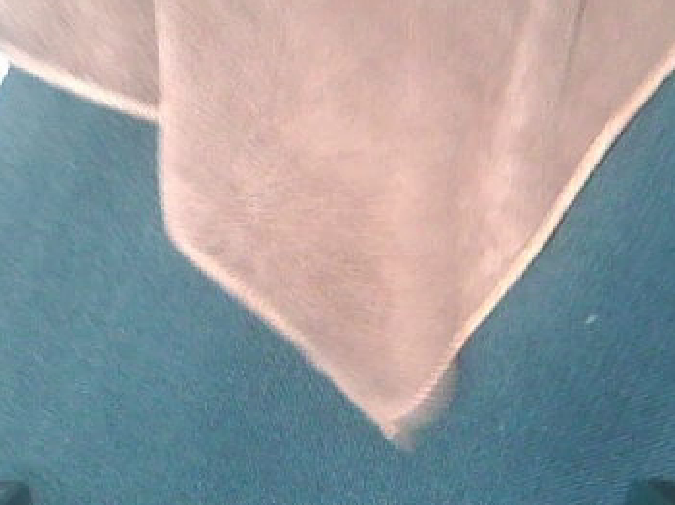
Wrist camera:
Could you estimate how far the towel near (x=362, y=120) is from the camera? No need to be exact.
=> 14 inches
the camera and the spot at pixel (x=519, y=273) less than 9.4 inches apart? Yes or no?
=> no
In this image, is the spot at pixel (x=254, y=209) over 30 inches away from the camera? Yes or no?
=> no
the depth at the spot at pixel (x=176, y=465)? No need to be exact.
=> 15 inches
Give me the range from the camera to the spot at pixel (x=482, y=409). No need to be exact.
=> 14 inches
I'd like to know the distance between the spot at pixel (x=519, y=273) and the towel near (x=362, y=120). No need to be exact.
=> 3 inches
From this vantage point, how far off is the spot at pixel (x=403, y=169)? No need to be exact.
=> 14 inches
